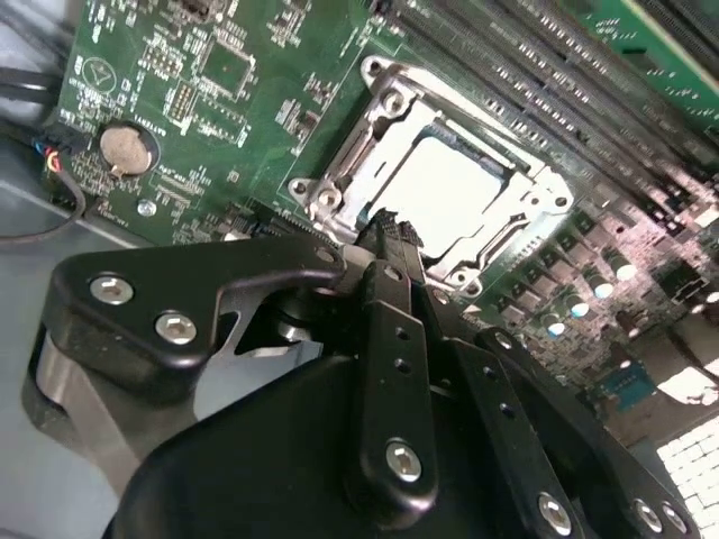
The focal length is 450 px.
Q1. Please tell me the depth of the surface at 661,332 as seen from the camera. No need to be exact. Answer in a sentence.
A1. It's 22 centimeters away.

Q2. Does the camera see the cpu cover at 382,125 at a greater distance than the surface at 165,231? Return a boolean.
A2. False

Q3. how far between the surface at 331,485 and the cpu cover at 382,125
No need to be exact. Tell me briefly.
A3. Straight line: 13 centimeters.

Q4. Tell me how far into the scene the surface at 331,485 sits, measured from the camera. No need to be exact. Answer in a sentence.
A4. It's roughly 6 centimeters from the lens.

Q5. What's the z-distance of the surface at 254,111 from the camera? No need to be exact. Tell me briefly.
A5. Looks like 17 centimeters.

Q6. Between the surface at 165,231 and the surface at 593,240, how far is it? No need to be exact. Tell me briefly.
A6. About 19 centimeters, straight-line.

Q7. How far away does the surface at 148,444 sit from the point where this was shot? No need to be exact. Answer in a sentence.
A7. The surface at 148,444 sits about 6 centimeters away.

